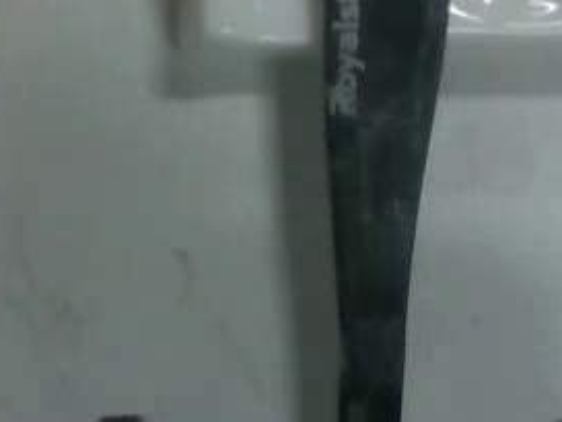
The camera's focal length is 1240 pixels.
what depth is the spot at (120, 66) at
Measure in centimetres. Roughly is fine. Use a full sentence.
In camera coordinates, the spot at (120, 66) has a depth of 20 cm.
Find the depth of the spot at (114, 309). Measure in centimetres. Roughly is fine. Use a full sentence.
In this image, the depth of the spot at (114, 309) is roughly 20 cm.
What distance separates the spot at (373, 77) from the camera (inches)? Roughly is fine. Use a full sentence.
The spot at (373, 77) is at a depth of 7 in.
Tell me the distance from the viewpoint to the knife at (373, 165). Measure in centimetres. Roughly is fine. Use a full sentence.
The knife at (373, 165) appears at a camera distance of 19 cm.
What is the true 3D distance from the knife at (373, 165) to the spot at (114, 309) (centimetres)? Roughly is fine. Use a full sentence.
The spot at (114, 309) lies at a distance from the knife at (373, 165) of about 5 cm.
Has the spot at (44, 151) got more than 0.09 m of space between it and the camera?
Yes
